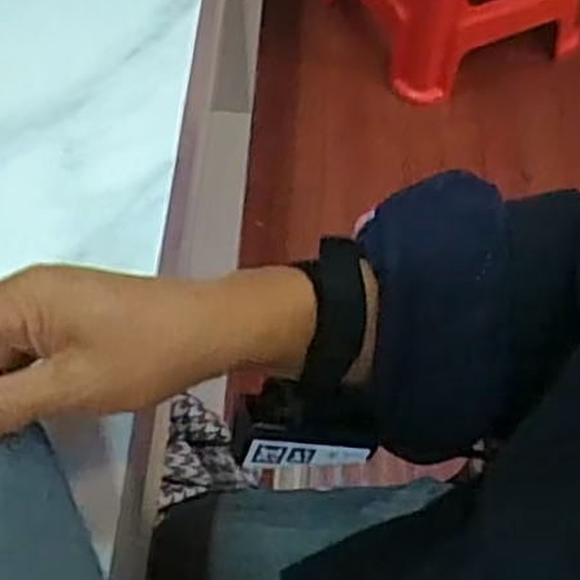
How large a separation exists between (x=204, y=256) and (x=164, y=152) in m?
1.19

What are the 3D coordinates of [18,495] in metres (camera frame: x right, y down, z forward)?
(-0.120, 0.091, 0.374)

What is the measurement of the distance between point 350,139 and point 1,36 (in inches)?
44.83

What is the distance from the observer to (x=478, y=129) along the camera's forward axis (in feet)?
5.89

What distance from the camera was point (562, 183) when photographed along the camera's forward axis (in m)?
1.98

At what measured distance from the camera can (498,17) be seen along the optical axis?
1.56 m

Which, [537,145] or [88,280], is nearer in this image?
[88,280]

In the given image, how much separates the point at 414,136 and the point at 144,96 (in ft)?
4.10

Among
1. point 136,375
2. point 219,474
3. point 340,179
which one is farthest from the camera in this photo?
point 340,179

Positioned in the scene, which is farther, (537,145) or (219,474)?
(537,145)

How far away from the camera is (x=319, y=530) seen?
2.120 feet

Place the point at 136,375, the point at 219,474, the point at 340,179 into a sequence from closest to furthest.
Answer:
the point at 136,375, the point at 219,474, the point at 340,179

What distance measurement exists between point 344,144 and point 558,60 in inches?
18.82

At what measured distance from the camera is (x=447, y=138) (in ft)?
5.94

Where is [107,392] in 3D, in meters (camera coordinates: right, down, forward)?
(-0.078, 0.044, 0.362)

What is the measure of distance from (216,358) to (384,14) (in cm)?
147.1

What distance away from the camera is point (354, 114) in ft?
5.68

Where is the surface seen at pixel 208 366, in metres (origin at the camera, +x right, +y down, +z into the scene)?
(-0.036, 0.034, 0.373)

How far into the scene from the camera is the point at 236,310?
0.38 metres

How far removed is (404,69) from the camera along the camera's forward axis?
1.59m

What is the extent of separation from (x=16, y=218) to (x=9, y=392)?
0.19m

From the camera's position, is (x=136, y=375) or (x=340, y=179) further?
(x=340, y=179)

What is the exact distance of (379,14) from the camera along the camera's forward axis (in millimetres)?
1709
